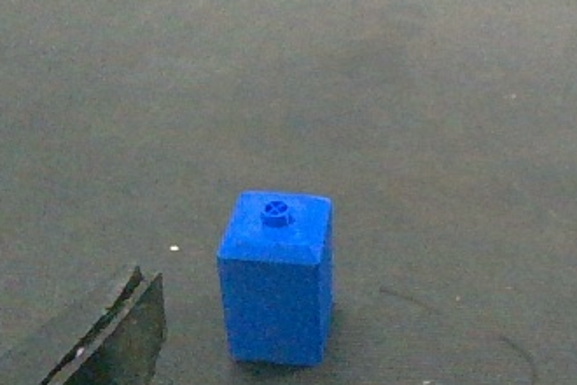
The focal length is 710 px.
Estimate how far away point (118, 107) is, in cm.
54.5
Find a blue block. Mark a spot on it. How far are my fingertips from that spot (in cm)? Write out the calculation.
Where the fingertips would meet: at (456, 272), depth: about 10.0 cm
Blue block: at (277, 277), depth: about 31.2 cm
Forward = object depth - fingertip depth = 31.2 - 10.0 = 21.2 cm
Right of the fingertips: about -6.1 cm
Down from the fingertips: about 5.0 cm
Total distance = sqrt(forward^2 + right^2 + down^2) = sqrt(21.2^2 + (-6.1)^2 + 5.0^2) = 22.6 cm
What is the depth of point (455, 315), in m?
0.374
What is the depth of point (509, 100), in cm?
58.2
